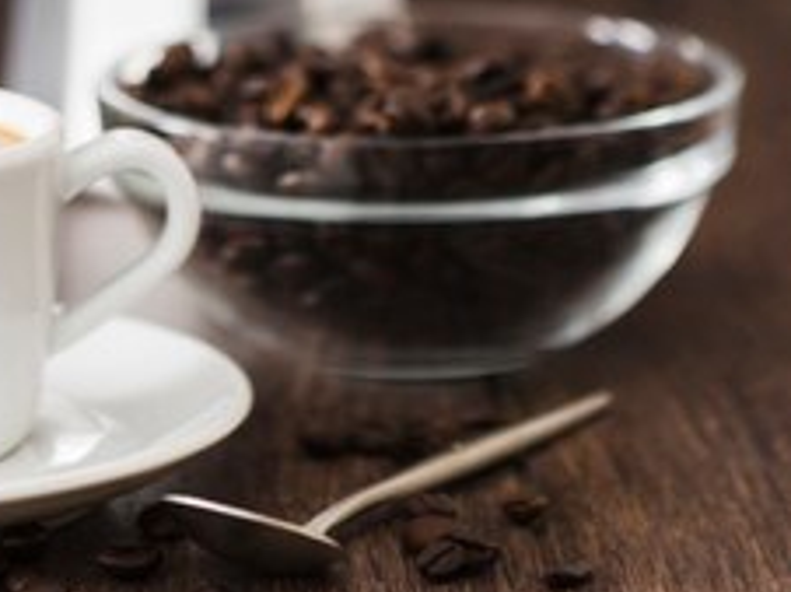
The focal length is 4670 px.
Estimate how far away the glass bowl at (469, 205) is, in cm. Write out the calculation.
Opposite edges: (101, 120), (741, 120)
True size ≈ 12.5 cm
Apparent size = 741 - 101 = 640 px
Distance from the camera = focal length × true size / apparent size = 4670 × 12.5 / 640 = 91.2 cm
